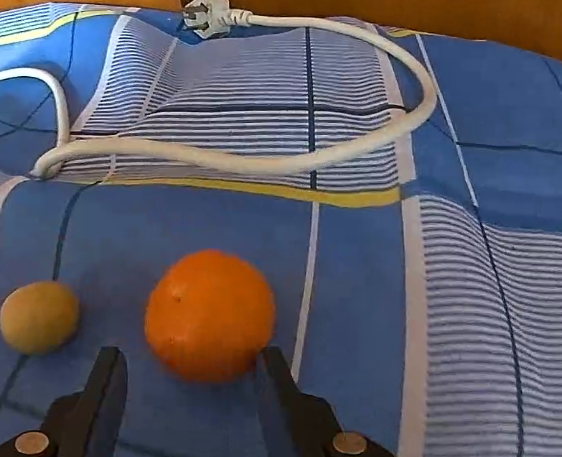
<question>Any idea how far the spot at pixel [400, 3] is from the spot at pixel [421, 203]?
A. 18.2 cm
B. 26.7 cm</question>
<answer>A. 18.2 cm</answer>
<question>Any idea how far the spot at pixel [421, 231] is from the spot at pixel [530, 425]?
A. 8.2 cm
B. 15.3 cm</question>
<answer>A. 8.2 cm</answer>
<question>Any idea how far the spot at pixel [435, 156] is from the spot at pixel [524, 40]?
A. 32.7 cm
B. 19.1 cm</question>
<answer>B. 19.1 cm</answer>
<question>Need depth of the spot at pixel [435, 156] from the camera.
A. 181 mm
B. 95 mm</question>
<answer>A. 181 mm</answer>
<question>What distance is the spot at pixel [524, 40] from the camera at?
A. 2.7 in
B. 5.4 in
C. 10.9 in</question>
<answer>C. 10.9 in</answer>
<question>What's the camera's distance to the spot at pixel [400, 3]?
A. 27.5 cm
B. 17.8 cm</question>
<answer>A. 27.5 cm</answer>
